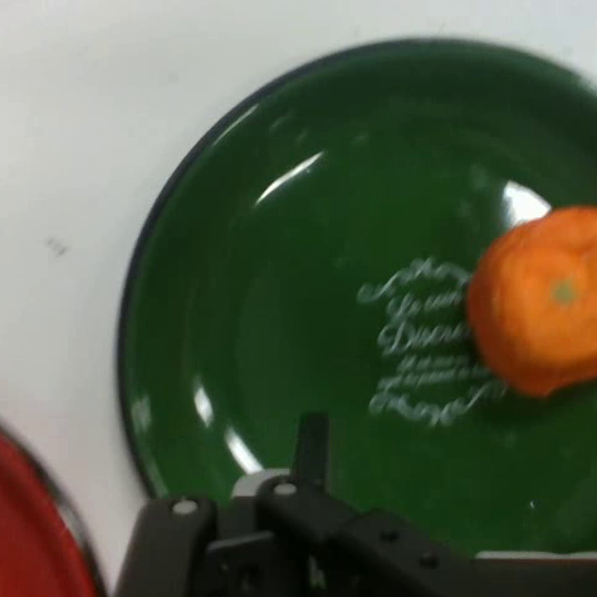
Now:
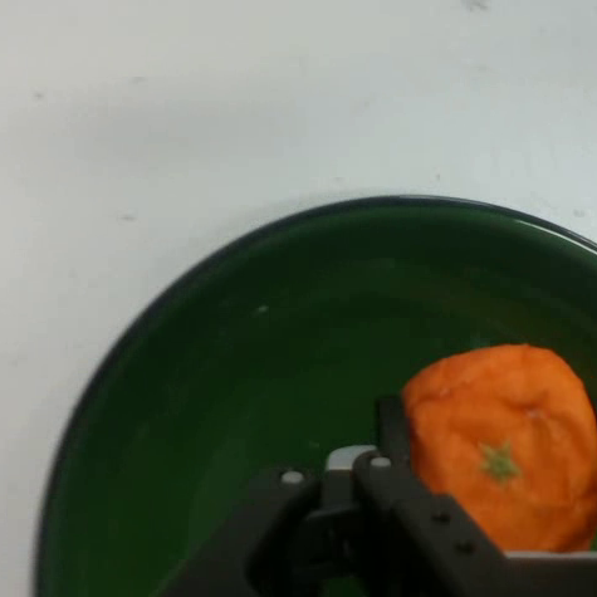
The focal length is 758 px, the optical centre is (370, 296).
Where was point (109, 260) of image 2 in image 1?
[157, 115]
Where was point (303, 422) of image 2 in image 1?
[330, 243]
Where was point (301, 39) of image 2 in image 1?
out of view
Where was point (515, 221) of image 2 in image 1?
[507, 57]
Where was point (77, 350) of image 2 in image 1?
[136, 192]
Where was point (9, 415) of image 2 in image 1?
[85, 248]
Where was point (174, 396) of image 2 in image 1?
[222, 221]
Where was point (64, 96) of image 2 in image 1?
out of view
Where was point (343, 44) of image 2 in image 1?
out of view
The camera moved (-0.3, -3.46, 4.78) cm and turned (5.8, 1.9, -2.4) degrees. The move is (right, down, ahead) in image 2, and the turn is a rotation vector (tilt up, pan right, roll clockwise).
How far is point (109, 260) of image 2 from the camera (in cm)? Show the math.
Match in image 1: (157, 115)
Lens distortion: small
With the camera's turn undone = (157, 115) rotated by (-5.8, -1.9, 2.4) degrees = (140, 184)
Parallax in y = 184 - 260 = -76 px
Pixels from centre = 184 - 296 = -112 px
Depth = (focal length * move down - pixels from centre * move ahead) / parallax = (758 * (-3.46) - (-112) * 4.78) / (-76) = (-2622.68 - (-535.36)) / (-76) = -2087.32 / (-76) = 27.5 cm
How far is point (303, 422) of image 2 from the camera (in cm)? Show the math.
Match in image 1: (330, 243)
Lens distortion: small
With the camera's turn undone = (330, 243) rotated by (-5.8, -1.9, 2.4) degrees = (305, 318)
Parallax in y = 318 - 422 = -104 px
Pixels from centre = 318 - 296 = 22 px
Depth = (focal length * move down - pixels from centre * move ahead) / parallax = (758 * (-3.46) - 22 * 4.78) / (-104) = (-2622.68 - 105.16) / (-104) = -2727.84 / (-104) = 26.2 cm
